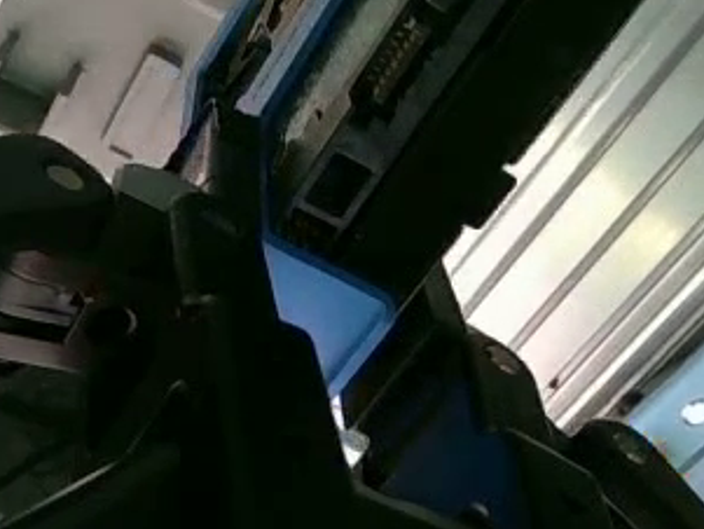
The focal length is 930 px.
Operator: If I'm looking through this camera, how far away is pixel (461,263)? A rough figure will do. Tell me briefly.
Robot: Around 0.52 meters.
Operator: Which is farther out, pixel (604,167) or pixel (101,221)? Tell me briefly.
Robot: That would be pixel (604,167).
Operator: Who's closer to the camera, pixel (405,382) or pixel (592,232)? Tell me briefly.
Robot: That's pixel (405,382).
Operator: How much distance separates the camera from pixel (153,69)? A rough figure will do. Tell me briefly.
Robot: It's about 0.43 meters away.
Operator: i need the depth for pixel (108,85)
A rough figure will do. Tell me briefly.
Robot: I'd estimate 0.44 meters.
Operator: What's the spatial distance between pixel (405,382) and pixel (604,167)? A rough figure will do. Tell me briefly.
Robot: Just about 0.39 meters.
